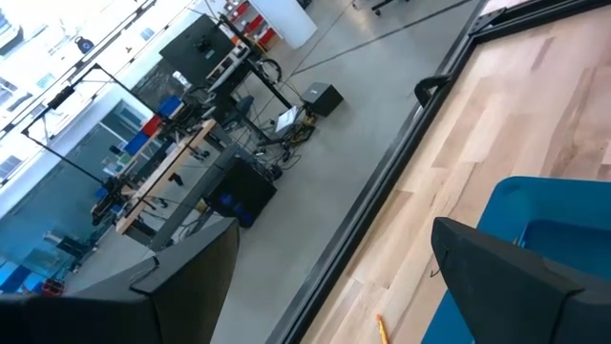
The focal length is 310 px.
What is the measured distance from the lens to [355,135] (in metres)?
2.73

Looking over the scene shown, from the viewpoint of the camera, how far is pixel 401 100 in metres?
2.58

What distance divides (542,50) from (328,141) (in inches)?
97.21

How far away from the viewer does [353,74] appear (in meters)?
3.65

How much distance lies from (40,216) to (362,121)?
4.22 m

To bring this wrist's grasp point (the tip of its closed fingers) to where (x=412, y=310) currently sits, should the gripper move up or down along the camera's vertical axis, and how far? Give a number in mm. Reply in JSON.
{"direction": "down", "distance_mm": 152}

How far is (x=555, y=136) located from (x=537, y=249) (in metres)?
0.17

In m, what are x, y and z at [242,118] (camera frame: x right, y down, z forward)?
(-0.728, -0.613, 3.398)

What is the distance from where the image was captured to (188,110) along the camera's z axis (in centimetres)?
337.6

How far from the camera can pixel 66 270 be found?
4.20m

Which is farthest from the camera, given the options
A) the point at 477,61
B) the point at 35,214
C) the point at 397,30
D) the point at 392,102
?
the point at 35,214

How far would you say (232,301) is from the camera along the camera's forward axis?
2.35 m

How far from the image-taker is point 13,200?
378.8 cm

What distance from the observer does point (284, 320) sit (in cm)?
185.3

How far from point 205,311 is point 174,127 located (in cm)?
360.8

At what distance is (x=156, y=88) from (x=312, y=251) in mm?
3312

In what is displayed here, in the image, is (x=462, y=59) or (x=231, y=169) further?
(x=231, y=169)

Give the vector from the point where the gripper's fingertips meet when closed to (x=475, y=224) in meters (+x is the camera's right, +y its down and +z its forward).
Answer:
(0.211, 0.046, 0.296)

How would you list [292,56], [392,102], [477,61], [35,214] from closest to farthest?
[477,61], [392,102], [35,214], [292,56]

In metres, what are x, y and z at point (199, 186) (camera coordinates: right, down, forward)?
(-1.028, 0.112, 2.910)

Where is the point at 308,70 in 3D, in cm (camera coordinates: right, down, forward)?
(0.8, -158.7, 469.5)

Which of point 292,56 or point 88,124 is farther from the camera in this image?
point 292,56

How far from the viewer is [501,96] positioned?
1.711 ft

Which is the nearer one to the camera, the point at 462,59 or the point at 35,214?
the point at 462,59

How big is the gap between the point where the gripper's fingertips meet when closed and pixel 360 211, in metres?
0.46

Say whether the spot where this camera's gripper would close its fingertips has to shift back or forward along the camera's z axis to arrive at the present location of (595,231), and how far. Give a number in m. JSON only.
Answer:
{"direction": "forward", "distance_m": 0.202}

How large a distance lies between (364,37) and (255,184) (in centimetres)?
263.2
